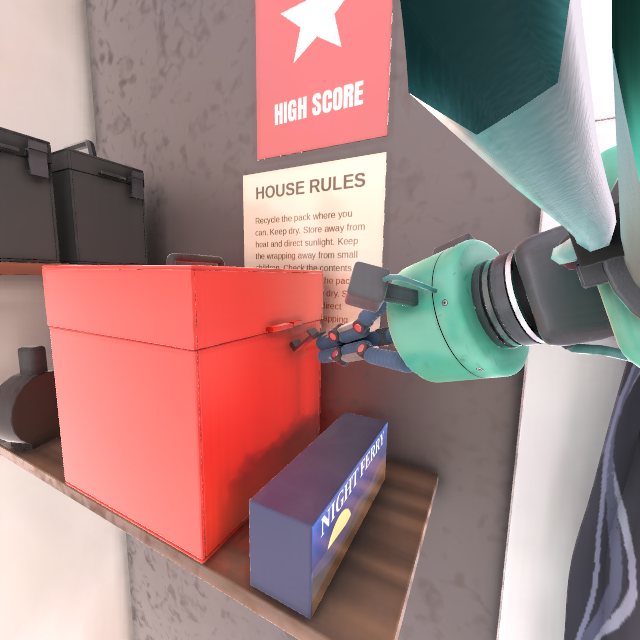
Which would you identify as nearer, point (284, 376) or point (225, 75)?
point (284, 376)

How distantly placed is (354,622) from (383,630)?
0.072 ft

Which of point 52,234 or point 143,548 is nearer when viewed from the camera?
point 52,234

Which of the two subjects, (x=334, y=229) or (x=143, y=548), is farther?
(x=143, y=548)

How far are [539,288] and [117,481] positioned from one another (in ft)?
1.387

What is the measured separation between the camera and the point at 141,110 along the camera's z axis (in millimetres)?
626

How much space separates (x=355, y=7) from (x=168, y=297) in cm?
44.5

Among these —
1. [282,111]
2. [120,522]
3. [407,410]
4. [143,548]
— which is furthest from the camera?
[143,548]

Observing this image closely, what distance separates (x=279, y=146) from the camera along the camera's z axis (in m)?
0.492

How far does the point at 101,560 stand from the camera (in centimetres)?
78.2

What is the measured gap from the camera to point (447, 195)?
1.292 feet

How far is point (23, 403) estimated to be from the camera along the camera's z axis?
1.525 ft

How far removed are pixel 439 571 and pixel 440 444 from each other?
0.187m

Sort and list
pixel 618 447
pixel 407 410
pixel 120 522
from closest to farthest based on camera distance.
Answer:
pixel 618 447, pixel 120 522, pixel 407 410

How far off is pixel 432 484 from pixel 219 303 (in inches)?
13.71

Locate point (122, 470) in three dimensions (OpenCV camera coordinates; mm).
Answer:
(-207, 158, 339)

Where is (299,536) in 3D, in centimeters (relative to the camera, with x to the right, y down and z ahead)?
(-1.5, 16.3, 24.4)

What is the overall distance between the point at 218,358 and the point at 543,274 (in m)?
0.250

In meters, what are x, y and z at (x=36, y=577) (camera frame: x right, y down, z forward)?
(-0.584, 0.531, 0.667)

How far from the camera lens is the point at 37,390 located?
0.484 meters

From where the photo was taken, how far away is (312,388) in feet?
1.507

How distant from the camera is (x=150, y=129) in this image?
621mm

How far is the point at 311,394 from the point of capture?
458 mm
